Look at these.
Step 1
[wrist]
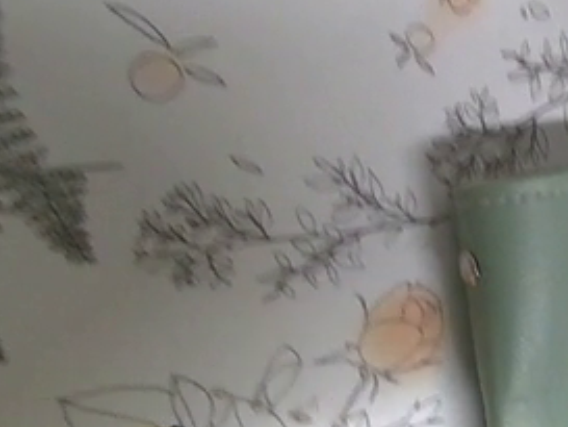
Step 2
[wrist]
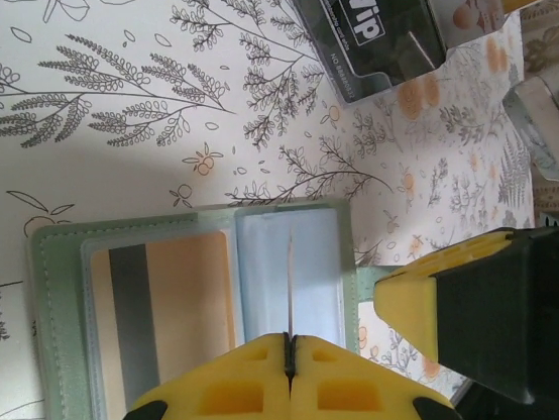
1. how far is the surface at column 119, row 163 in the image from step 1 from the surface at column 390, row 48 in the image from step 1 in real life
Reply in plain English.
Approximately 5.5 cm.
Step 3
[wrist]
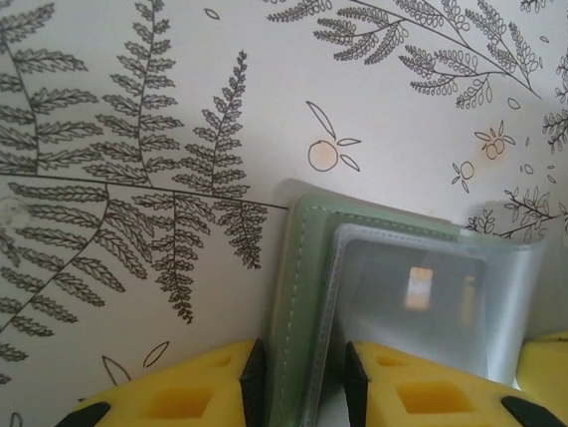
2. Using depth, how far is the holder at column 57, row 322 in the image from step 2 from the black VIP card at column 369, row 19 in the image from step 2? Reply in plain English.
It's about 19.0 cm.
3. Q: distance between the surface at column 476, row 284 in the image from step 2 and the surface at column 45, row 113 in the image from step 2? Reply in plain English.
Approximately 16.0 cm.
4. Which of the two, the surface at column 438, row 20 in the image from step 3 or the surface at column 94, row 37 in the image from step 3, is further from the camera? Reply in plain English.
My answer is the surface at column 438, row 20 in the image from step 3.
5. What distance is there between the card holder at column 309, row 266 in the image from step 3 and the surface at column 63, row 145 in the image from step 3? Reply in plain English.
Just about 5.8 cm.
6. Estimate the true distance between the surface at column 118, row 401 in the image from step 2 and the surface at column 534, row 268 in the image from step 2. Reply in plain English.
Approximately 15.4 cm.
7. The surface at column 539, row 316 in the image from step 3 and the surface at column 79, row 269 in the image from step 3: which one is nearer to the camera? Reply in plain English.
The surface at column 79, row 269 in the image from step 3.
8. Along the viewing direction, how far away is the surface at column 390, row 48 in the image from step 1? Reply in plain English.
15.8 cm or so.
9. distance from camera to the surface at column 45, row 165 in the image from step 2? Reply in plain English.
The depth is 12.1 cm.
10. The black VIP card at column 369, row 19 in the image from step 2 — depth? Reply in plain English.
Its depth is about 19.7 cm.
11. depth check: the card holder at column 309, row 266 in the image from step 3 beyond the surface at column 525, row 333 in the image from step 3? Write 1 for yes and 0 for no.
0
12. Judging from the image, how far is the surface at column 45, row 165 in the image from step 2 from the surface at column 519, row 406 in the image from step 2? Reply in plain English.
That's roughly 41.3 cm.
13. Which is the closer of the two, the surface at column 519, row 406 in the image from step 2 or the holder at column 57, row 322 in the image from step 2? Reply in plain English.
The holder at column 57, row 322 in the image from step 2 is closest.
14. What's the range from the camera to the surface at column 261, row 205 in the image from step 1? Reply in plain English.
About 14.9 cm.
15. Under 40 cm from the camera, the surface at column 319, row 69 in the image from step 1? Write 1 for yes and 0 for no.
1
